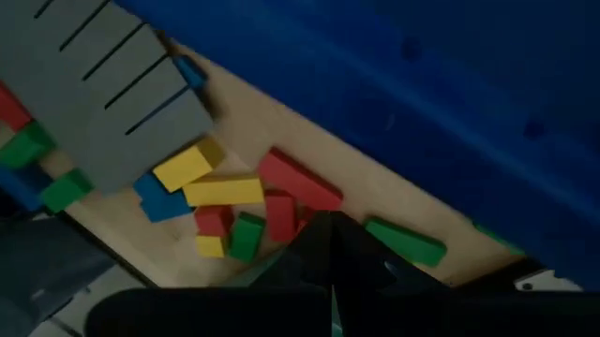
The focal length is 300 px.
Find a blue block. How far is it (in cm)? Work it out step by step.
Position in the image: (23, 182)
Endpoints: (11, 197), (38, 166)
Size in pixels = √((38 − 11)² + (197 − 166)²) = 41 px
Physical size ≈ 4.5 cm
Distance = focal length × physical size ÷ size in pixels = 300 × 4.5 ÷ 41 = 32.9 cm
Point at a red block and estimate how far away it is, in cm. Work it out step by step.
Position in the image: (282, 171)
Endpoints: (293, 195), (309, 171)
Size in pixels = √((309 − 293)² + (195 − 171)²) = 29 px
Physical size ≈ 3.0 cm
Distance = focal length × physical size ÷ size in pixels = 300 × 3.0 ÷ 29 = 31.0 cm
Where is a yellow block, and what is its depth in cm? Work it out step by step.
Position in the image: (197, 160)
Endpoints: (161, 182), (219, 147)
Size in pixels = √((219 − 161)² + (182 − 147)²) = 68 px
Physical size ≈ 7.2 cm
Distance = focal length × physical size ÷ size in pixels = 300 × 7.2 ÷ 68 = 31.8 cm
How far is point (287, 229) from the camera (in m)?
0.331
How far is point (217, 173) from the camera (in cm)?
33.2
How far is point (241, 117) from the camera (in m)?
0.299
